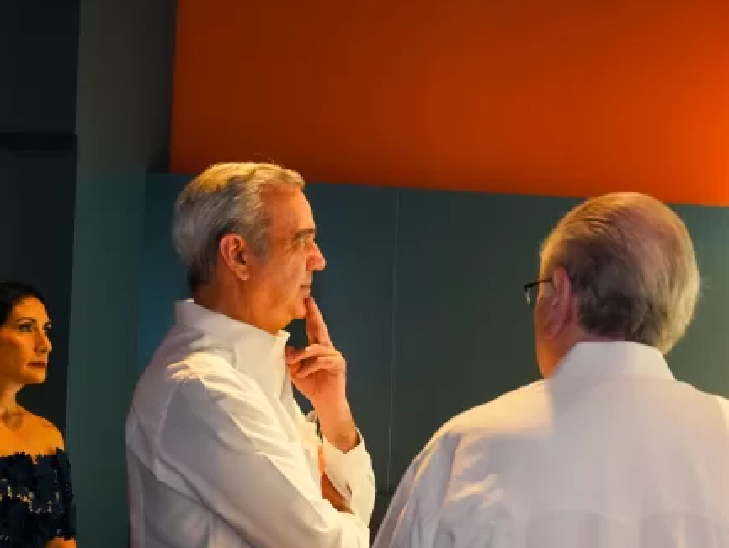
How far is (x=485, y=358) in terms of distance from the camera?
3.80 m

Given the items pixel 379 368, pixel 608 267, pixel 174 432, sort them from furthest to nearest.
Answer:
1. pixel 379 368
2. pixel 174 432
3. pixel 608 267

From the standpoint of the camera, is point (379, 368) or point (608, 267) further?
point (379, 368)

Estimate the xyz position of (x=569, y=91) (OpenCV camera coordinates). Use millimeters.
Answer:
(659, -581, 4322)

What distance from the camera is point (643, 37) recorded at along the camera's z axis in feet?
14.3

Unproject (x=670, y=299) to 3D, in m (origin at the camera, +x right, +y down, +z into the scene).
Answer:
(0.38, 0.03, 1.64)

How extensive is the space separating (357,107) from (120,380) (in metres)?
1.19

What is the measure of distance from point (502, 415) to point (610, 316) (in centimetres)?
18

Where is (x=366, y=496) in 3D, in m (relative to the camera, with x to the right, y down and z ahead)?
(0.00, 0.37, 2.24)

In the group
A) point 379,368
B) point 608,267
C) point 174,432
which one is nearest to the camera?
point 608,267

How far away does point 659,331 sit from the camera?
1644 mm

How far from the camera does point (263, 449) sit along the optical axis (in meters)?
1.95

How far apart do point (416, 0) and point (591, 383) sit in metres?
2.91

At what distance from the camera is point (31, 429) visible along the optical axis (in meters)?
3.06

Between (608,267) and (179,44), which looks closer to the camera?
(608,267)

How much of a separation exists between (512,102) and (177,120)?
1037 millimetres

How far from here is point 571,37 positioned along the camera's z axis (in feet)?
14.2

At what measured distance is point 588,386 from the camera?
159cm

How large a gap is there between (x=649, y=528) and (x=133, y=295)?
8.05ft

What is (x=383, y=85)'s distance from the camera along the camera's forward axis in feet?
14.1

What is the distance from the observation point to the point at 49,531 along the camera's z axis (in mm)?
2939

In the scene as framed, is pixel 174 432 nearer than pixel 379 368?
Yes

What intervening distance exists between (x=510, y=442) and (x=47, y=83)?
6.88ft
